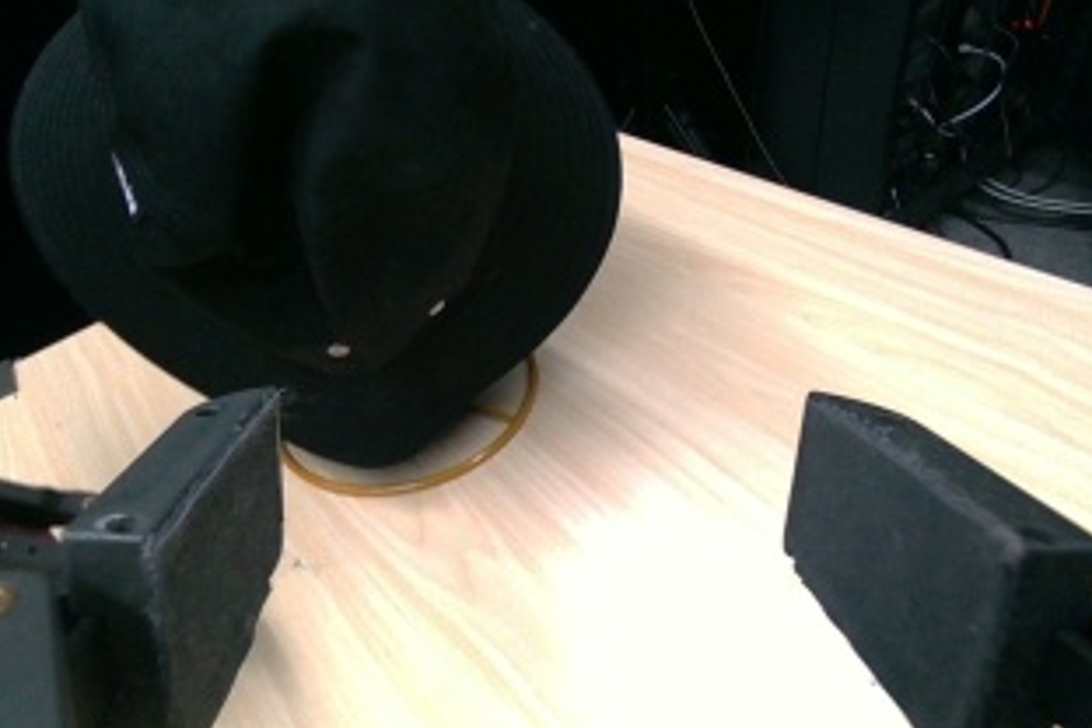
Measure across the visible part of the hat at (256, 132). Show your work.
True size ≈ 27.1 cm
Edges: (62, 28), (574, 303)
Size in the image = √((574 − 62)² + (303 − 28)²) = 581 px
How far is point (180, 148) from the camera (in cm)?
24.6
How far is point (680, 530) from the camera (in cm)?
33.6
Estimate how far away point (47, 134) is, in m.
0.341
